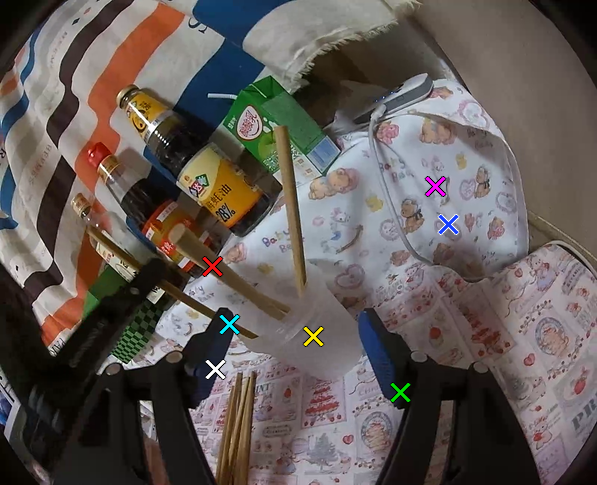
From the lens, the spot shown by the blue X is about 195 mm away.
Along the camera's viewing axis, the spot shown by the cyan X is 105 mm out.
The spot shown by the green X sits 62 mm from the camera.
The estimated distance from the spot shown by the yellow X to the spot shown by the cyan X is 89 mm.
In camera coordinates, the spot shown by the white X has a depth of 82 mm.
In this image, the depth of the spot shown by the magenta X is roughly 176 mm.
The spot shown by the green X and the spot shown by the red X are 91 mm apart.
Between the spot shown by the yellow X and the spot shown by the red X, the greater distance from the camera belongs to the spot shown by the yellow X.
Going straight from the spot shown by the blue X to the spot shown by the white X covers 232 mm.
